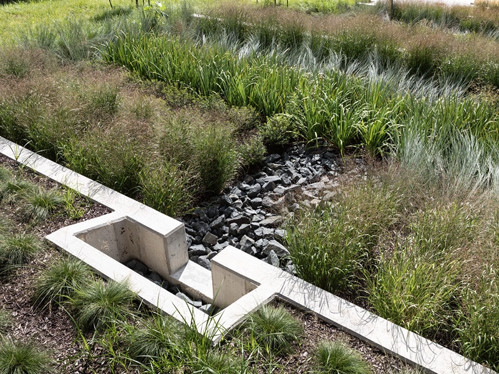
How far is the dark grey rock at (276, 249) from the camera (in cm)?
332.2
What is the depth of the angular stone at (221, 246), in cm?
358.6
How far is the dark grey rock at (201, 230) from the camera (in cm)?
370.5
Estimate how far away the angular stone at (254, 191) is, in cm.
406.6
